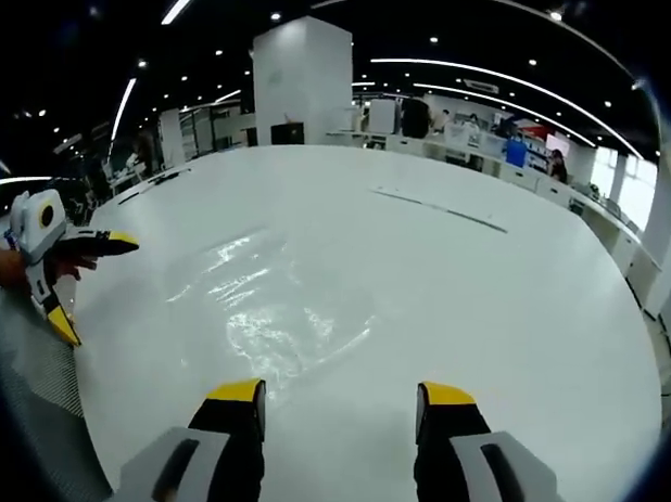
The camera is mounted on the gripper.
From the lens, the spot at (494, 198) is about 51.2 centimetres away.
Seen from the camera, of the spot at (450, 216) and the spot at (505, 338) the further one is the spot at (450, 216).
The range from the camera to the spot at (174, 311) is 19.3 centimetres.
